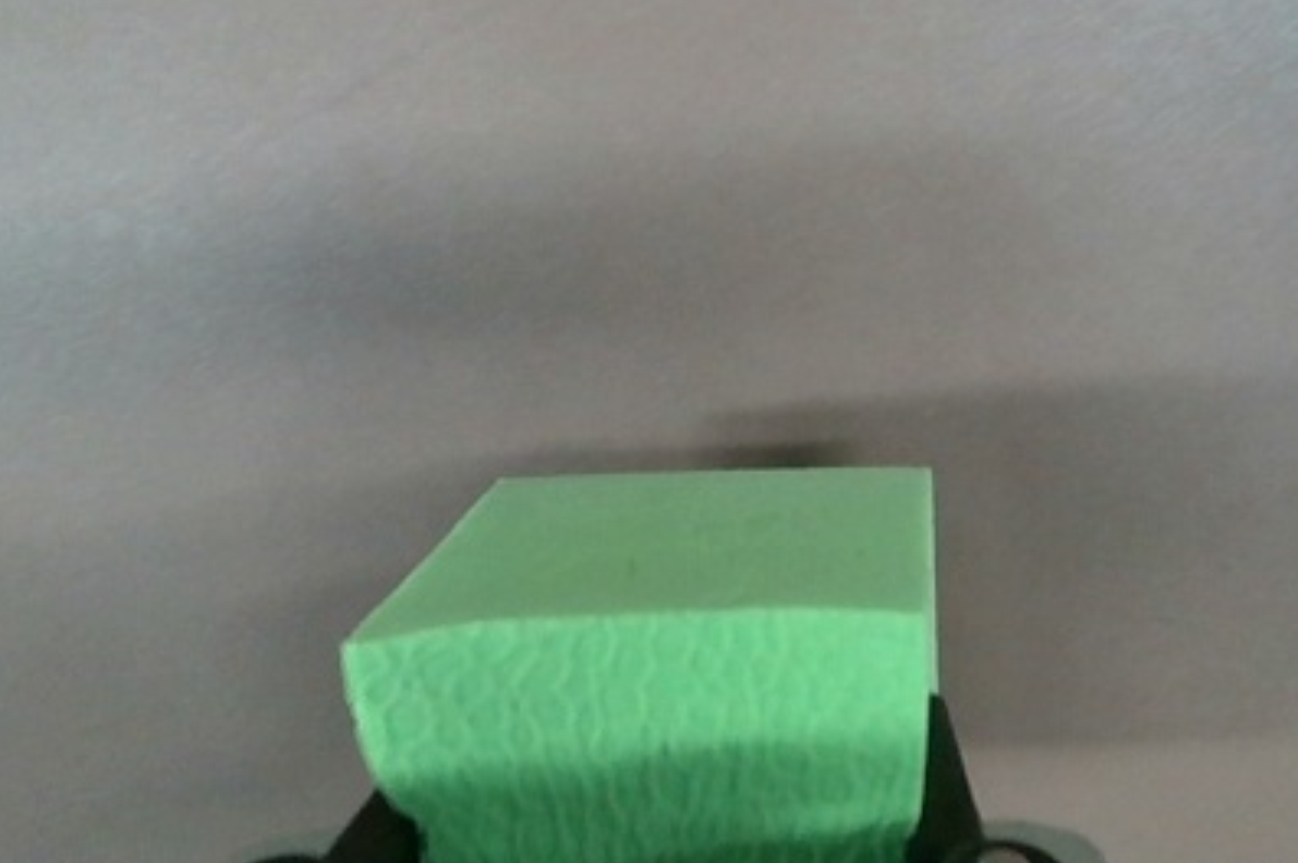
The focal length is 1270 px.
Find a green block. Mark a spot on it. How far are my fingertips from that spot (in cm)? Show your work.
Where the fingertips would meet: pixel (689, 750), depth ≈ 16.4 cm
Green block: pixel (639, 701), depth ≈ 12.4 cm
Forward = object depth - fingertip depth = 12.4 - 16.4 = -4.0 cm
Right of the fingertips ≈ -0.2 cm
Down from the fingertips ≈ -1.9 cm
Distance = √(forward² + right² + down²) = √((-4.0)² + (-0.2)² + (-1.9)²) = 4.4 cm
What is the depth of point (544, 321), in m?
0.215
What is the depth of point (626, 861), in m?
0.126
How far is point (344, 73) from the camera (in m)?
0.213
